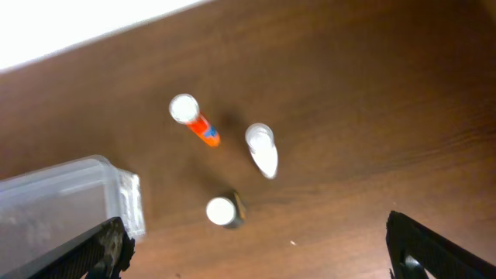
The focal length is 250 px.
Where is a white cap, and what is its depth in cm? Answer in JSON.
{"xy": [221, 208], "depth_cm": 29.2}
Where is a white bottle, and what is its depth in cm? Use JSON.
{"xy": [259, 136], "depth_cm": 28.8}
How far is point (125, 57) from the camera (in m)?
0.501
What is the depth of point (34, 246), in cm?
42.3
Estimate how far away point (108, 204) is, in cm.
32.7
